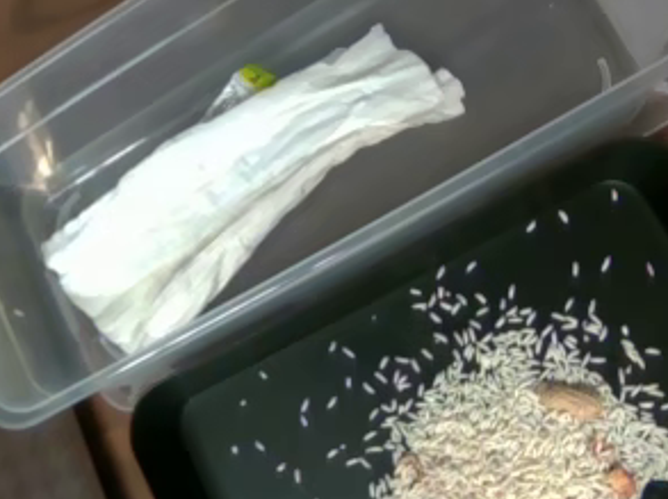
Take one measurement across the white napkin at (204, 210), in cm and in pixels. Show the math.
Actual size ~ 19.5 cm
Edges: (79, 307), (410, 53)
Apparent size = sqrt((410 - 79)**2 + (307 - 53)**2) = 417 px
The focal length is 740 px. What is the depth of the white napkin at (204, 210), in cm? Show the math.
Depth = focal length * actual size / apparent size = 740 * 19.5 / 417 = 34.6 cm
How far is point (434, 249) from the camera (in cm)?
34.9
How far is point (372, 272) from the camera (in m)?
0.35
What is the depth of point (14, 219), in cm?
36.7
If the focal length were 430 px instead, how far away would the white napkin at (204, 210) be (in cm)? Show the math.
Depth = focal length * actual size / apparent size = 430 * 19.5 / 417 = 20.1 cm
